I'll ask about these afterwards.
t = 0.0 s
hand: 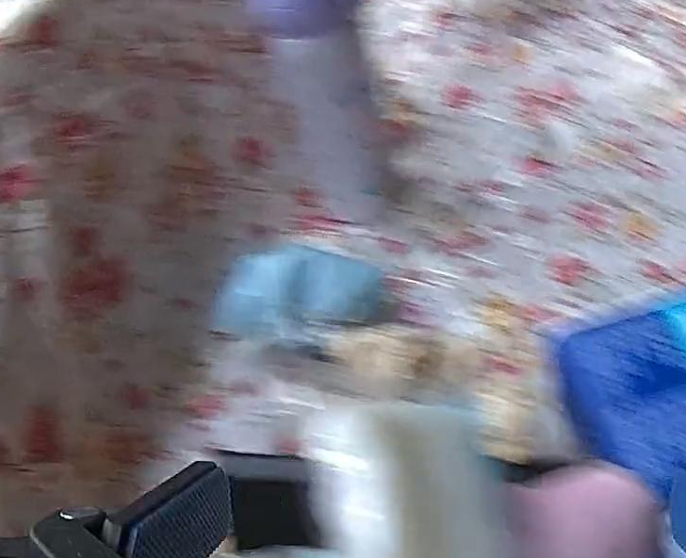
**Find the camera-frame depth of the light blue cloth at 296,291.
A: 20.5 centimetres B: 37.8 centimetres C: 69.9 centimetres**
B

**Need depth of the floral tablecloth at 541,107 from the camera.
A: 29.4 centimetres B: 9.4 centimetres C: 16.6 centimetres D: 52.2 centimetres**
D

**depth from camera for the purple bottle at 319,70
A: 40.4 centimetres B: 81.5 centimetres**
A

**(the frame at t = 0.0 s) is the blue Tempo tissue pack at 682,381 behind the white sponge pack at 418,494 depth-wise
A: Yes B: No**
A

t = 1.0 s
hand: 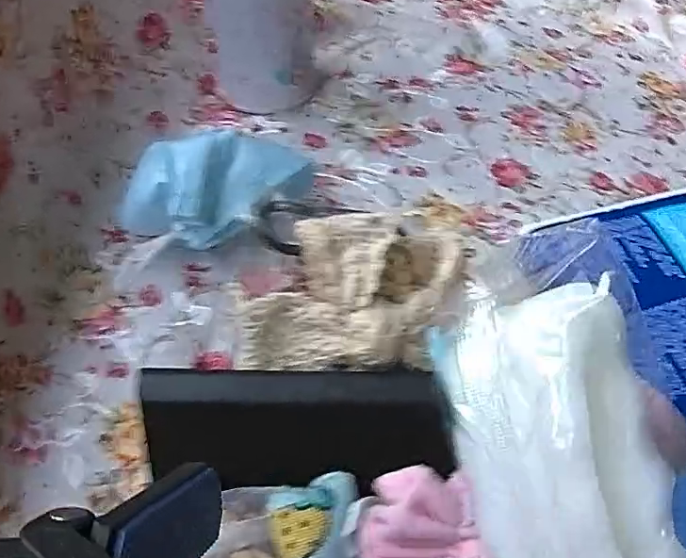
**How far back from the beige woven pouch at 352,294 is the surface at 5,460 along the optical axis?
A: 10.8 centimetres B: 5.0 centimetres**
B

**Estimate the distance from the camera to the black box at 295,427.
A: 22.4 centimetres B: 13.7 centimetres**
A

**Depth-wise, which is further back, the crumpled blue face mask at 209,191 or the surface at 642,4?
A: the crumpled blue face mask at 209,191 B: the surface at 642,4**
B

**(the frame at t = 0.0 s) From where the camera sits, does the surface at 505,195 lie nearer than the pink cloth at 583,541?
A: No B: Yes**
A

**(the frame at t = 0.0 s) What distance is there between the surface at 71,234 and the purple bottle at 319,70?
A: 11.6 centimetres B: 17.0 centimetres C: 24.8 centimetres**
B

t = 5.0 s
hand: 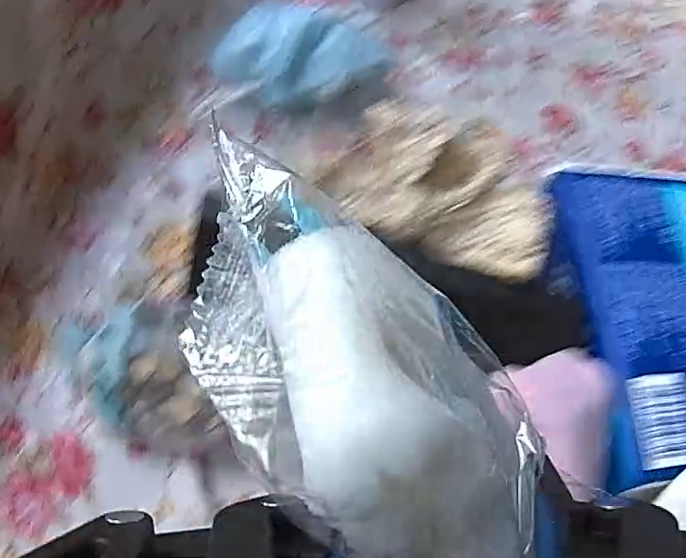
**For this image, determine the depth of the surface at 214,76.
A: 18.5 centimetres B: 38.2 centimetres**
B

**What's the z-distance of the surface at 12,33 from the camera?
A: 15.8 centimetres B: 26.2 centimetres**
B

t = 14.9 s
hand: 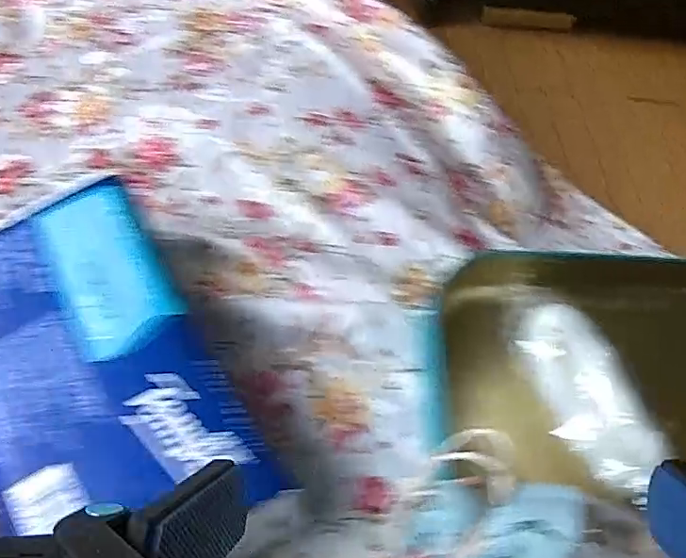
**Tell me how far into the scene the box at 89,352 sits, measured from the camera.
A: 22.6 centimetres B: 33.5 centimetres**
A

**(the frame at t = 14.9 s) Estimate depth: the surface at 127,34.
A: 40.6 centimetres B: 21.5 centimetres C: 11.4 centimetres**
A

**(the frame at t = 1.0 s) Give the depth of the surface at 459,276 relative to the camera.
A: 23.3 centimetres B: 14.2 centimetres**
A

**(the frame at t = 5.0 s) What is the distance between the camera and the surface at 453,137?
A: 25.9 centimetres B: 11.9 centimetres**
A

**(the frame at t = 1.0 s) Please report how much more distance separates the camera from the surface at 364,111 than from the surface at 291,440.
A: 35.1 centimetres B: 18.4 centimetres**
B

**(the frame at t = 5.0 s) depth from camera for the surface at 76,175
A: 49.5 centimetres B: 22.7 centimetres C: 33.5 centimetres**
C

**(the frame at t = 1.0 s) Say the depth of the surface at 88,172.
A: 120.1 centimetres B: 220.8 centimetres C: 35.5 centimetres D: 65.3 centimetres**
C

